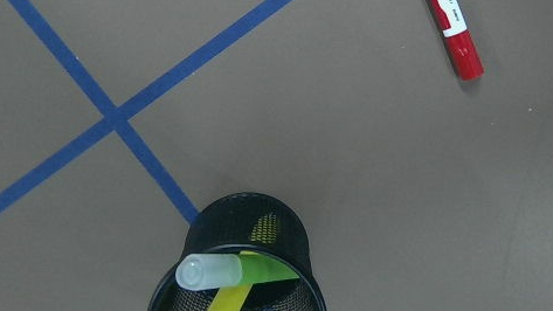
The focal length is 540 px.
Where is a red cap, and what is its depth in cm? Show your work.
Pixel: (462, 50)
Edge pixels: (456, 35), (473, 79)
Size in pixels = sqrt((473 - 456)^2 + (79 - 35)^2) = 47 px
Real size: about 3.0 cm
Depth = focal length * real size / size in pixels = 540 * 3.0 / 47 = 34.5 cm
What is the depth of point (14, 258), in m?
0.349
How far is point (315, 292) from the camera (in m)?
0.269
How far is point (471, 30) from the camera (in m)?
0.355
